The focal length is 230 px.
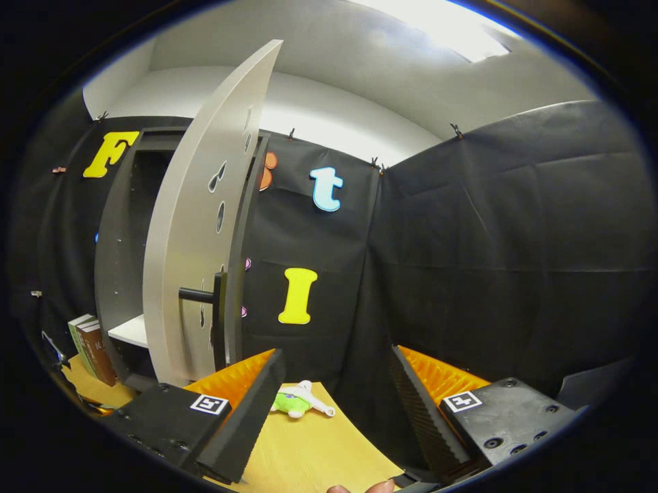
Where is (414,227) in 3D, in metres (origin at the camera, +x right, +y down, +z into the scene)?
(0.422, -0.107, 1.030)

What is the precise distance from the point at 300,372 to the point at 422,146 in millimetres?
2681

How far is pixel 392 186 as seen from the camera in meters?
1.278

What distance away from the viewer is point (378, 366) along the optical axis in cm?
101.9

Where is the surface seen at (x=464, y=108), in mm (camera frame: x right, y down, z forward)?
(1363, -1619, 1504)

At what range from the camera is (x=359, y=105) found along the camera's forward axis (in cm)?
167.7

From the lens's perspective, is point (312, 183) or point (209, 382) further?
point (312, 183)

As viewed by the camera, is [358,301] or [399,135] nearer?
[358,301]

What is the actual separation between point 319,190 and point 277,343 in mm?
982

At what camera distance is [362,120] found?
65.54 inches

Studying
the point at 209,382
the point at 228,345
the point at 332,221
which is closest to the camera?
the point at 209,382

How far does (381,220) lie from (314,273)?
0.532m

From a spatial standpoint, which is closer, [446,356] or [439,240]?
[446,356]

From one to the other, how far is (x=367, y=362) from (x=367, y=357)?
3.4cm

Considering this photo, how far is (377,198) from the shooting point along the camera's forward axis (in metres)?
1.400

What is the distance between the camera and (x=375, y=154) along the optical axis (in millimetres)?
1583

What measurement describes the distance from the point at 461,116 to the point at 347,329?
2559 mm

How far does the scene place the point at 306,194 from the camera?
1.177m

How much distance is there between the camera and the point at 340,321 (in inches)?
48.79

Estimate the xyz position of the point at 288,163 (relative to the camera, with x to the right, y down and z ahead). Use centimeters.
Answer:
(-22.8, -52.2, 113.6)

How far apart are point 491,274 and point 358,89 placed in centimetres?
216.8

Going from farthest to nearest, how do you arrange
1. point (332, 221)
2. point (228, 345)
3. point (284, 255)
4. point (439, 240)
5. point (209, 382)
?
1. point (332, 221)
2. point (284, 255)
3. point (439, 240)
4. point (228, 345)
5. point (209, 382)

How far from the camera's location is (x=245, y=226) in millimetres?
480
